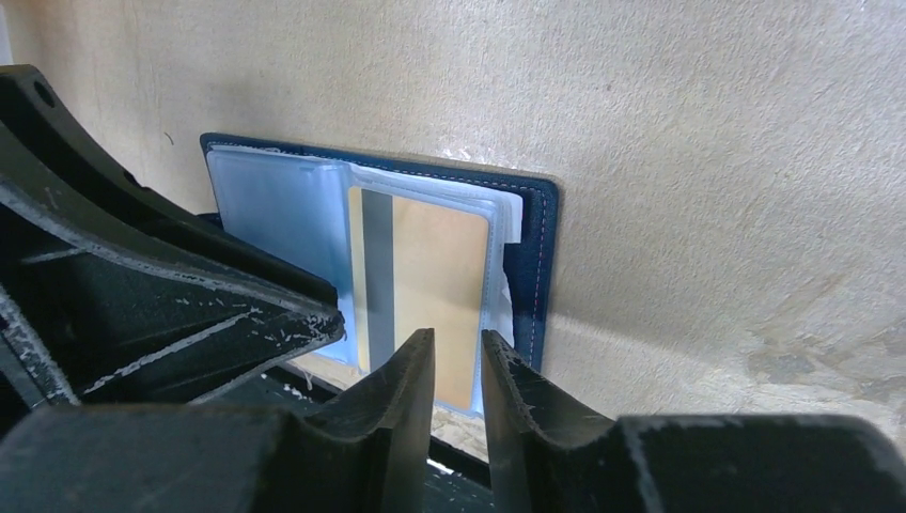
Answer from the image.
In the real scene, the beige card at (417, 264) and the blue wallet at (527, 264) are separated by 4.1 centimetres, point to point.
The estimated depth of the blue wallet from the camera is 15.3 centimetres.
